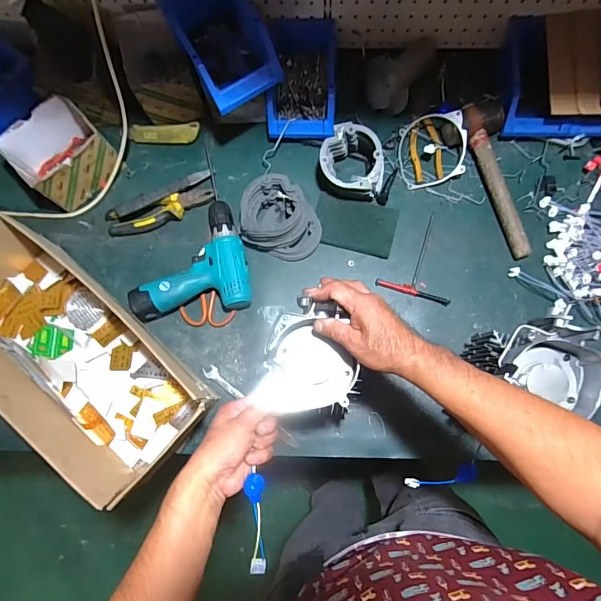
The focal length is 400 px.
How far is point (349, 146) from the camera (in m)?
0.642
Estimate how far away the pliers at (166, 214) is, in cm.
71.3
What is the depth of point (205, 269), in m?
0.660
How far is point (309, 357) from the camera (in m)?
0.475
